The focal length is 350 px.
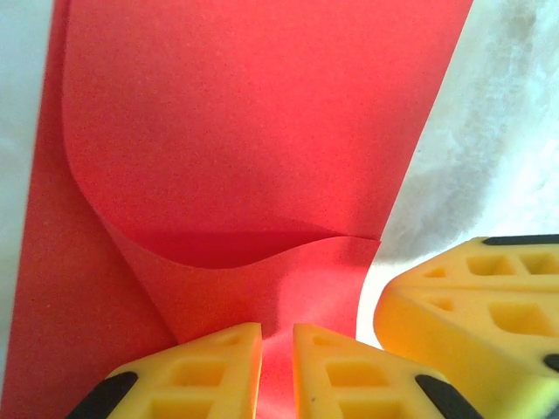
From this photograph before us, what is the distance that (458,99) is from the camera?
0.115 m

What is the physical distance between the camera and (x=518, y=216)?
200 millimetres

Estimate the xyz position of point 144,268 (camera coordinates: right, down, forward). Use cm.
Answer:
(-2.5, 1.1, 6.7)

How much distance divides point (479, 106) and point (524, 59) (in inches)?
1.29

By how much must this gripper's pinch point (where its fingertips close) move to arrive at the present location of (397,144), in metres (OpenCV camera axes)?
(0.036, -0.054, 0.007)

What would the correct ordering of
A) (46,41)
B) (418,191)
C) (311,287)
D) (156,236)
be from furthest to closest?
(418,191), (311,287), (156,236), (46,41)

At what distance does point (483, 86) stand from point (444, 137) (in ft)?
0.085

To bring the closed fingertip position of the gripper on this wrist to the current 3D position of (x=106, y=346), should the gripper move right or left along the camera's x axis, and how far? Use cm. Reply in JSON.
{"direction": "left", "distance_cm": 3.4}

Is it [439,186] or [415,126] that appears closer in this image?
[415,126]

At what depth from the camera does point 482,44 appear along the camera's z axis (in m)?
0.113

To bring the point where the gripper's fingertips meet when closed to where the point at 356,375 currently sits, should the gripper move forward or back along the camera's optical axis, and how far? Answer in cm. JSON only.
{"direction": "back", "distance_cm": 2.3}

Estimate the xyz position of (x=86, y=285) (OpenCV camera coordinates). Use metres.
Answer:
(-0.033, 0.013, 0.060)

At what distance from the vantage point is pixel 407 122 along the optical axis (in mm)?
100

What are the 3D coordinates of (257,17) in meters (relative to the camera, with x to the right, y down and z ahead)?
(-0.003, -0.036, 0.063)

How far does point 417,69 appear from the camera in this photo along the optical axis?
9.4cm

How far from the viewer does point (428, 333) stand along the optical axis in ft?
0.241

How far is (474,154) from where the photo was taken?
5.38 inches

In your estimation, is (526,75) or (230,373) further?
(526,75)

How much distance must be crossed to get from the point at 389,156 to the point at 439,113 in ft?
0.092

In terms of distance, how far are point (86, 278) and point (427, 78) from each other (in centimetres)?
10.0

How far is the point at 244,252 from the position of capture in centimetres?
8.0

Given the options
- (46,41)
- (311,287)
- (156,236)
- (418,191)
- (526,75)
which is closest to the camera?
(46,41)

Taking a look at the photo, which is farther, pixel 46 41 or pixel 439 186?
pixel 439 186

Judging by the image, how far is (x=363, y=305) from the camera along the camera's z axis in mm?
124

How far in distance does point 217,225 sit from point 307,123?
31 mm

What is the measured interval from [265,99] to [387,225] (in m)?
0.066

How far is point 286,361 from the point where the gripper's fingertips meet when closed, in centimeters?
1.4
